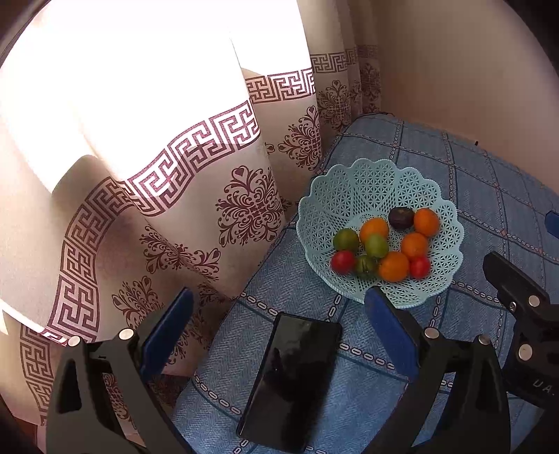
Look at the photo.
**Could you estimate how far the surface at <208, 102> is from the camera?**
roughly 178 mm

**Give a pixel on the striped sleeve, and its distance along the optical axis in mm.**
not visible

**camera to the pale blue lattice basket distance pls**
roughly 302 mm

